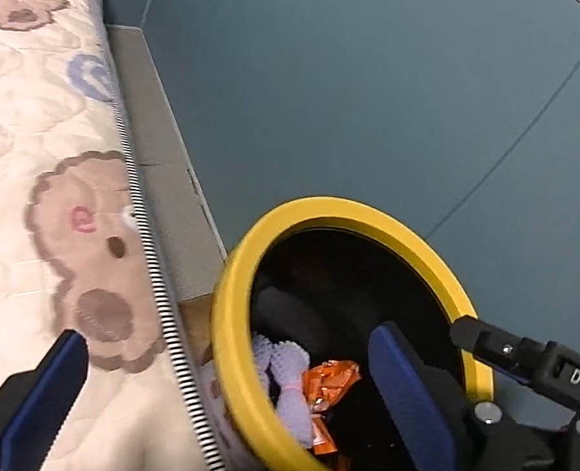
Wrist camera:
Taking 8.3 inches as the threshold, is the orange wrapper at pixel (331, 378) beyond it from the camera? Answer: Yes.
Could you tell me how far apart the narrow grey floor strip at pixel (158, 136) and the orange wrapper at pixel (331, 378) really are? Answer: 36.8 inches.
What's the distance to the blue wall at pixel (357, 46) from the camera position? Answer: 22.7 inches.
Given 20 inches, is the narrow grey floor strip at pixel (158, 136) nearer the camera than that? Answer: No.
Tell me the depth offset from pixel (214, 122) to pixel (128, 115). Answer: 5.9 inches.
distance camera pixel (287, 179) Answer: 29.6 inches.
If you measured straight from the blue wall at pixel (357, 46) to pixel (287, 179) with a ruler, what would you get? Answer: 11.3 inches.
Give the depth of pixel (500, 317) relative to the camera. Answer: 16.8 inches.
